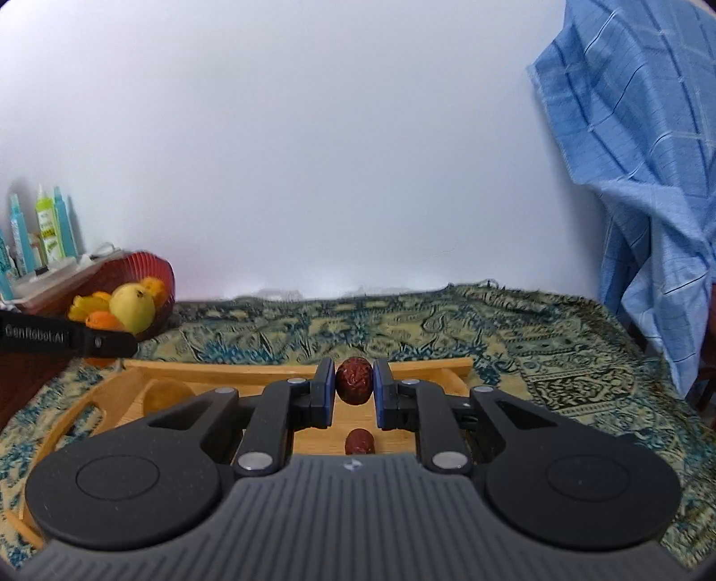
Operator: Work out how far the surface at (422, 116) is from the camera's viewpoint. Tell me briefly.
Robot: Measured from the camera, the surface at (422, 116) is 48.9 cm away.
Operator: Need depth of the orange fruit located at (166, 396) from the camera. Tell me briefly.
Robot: The orange fruit located at (166, 396) appears at a camera distance of 22.2 cm.
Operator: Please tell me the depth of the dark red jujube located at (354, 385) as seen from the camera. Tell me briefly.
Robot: The dark red jujube located at (354, 385) sits 12.3 cm from the camera.
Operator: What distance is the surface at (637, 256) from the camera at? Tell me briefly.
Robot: The z-distance from the camera to the surface at (637, 256) is 42.8 cm.
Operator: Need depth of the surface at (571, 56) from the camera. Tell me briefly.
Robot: Measured from the camera, the surface at (571, 56) is 36.9 cm away.
